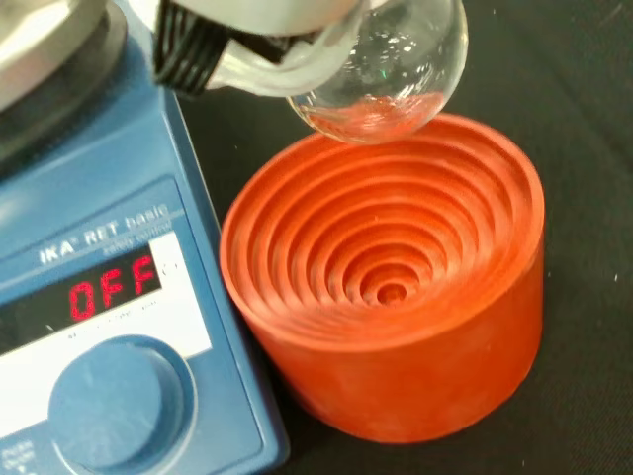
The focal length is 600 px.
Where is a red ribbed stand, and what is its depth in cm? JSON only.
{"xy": [383, 264], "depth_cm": 20.2}
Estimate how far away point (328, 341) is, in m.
0.151
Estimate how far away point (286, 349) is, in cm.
15.8
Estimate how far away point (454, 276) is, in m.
0.174
